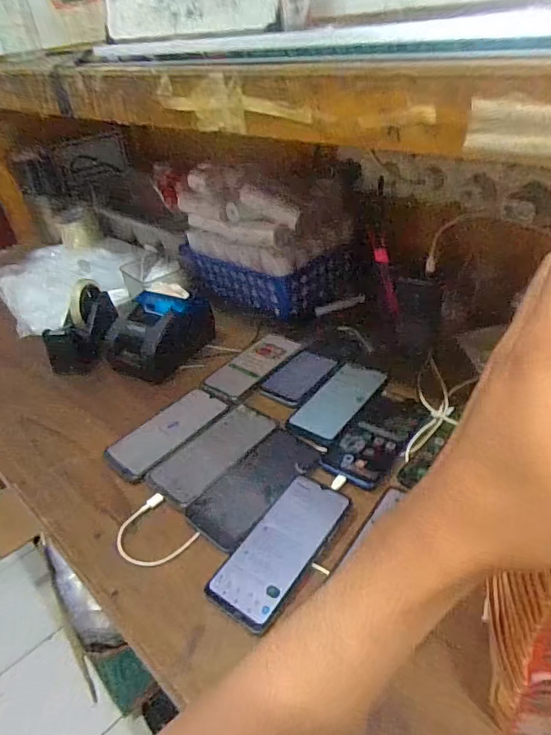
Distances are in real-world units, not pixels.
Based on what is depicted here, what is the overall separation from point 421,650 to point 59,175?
4.007 feet

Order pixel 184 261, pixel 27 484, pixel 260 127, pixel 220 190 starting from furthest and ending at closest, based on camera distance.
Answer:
pixel 184 261 → pixel 220 190 → pixel 27 484 → pixel 260 127

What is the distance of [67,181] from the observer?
1.194 metres

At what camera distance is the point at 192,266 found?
96.8cm

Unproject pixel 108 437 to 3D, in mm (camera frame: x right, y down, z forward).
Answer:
(-253, 105, 746)

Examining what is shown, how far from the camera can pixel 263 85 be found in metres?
0.491

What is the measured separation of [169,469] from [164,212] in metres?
0.762

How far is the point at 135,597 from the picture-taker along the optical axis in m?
0.487

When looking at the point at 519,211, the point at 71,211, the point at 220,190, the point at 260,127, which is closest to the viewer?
the point at 260,127

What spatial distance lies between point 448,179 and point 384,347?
0.290m

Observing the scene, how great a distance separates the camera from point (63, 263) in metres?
1.056

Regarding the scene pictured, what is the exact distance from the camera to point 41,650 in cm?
124.9

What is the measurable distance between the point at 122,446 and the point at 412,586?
0.510 m

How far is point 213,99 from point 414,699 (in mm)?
609

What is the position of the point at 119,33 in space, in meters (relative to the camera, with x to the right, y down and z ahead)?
(-0.373, -0.800, 1.200)

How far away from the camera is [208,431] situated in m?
0.654

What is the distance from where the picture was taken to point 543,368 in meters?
0.189

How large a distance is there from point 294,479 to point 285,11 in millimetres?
760

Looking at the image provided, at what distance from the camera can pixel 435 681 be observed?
1.303 ft

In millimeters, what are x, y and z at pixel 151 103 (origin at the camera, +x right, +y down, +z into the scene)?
(-155, -329, 623)

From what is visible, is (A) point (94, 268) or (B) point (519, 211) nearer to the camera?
(B) point (519, 211)

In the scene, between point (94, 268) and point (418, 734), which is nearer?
point (418, 734)

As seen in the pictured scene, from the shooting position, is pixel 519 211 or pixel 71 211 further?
pixel 71 211
